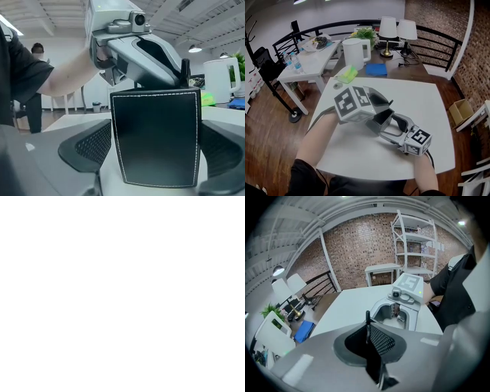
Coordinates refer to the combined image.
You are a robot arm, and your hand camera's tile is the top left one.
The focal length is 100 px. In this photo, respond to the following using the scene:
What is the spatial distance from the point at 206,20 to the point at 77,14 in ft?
15.045

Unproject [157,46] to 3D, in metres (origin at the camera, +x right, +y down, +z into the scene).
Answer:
(0.045, -0.071, 0.122)

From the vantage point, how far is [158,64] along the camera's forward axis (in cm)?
9.9

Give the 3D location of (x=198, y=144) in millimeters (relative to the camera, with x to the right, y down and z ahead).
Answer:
(60, 44, 70)

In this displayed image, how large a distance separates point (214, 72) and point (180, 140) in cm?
51.4

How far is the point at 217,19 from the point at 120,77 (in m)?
4.115

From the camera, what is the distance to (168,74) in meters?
0.094

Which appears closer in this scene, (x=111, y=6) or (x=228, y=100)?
(x=111, y=6)

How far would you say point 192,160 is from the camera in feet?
0.242

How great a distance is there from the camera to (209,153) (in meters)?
0.059

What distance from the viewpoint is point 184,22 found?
2.452 metres

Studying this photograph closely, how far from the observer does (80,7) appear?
2.272 m

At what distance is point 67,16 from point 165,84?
13.694 feet

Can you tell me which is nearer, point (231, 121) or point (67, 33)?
point (231, 121)

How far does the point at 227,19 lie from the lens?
1.358m

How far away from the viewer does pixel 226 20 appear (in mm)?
1414

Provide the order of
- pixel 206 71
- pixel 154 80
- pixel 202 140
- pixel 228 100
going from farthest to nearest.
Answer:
pixel 206 71, pixel 228 100, pixel 154 80, pixel 202 140
